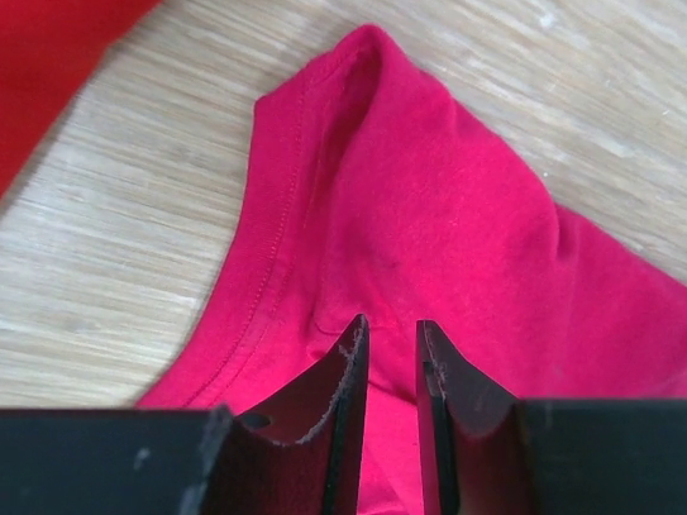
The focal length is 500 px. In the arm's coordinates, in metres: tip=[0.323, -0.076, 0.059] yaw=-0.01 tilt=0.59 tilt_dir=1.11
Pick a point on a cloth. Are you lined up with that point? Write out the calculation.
Cloth: pixel (66, 9)
Going straight down, the gripper lands at: (367, 283)
Gap right in the image ≈ -0.076 m
Gap up in the image ≈ 0.085 m
Image right, in the arm's axes = (cos(yaw), sin(yaw)) = (cos(-0.01), sin(-0.01)) = (1.000, -0.010)
Image up, in the arm's axes = (-sin(yaw), cos(yaw)) = (0.010, 1.000)
Move = gap right · image right + gap up · image up = -0.076 · (1.000, -0.010) + 0.085 · (0.010, 1.000) = (-0.075, 0.086) m
New position = tip + move = (0.323, -0.076) + (-0.075, 0.086) = (0.248, 0.010) m
Distance to move = √((-0.075)² + 0.086²) = 0.114 m
Lined up (within 0.02 m)? 0.114 ≥ 0.02, so no
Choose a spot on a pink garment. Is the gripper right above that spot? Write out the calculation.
Pink garment: pixel (392, 211)
Going straight down, the gripper lands at: (367, 283)
Gap right in the image ≈ 0.010 m
Gap up in the image ≈ 0.026 m
Image right, in the arm's axes = (cos(yaw), sin(yaw)) = (cos(-0.01), sin(-0.01)) = (1.000, -0.010)
Image up, in the arm's axes = (-sin(yaw), cos(yaw)) = (0.010, 1.000)
Move = gap right · image right + gap up · image up = 0.010 · (1.000, -0.010) + 0.026 · (0.010, 1.000) = (0.010, 0.026) m
New position = tip + move = (0.323, -0.076) + (0.010, 0.026) = (0.333, -0.050) m
Distance to move = √(0.010² + 0.026²) = 0.028 m
Lined up (within 0.02 m)? 0.028 ≥ 0.02, so no
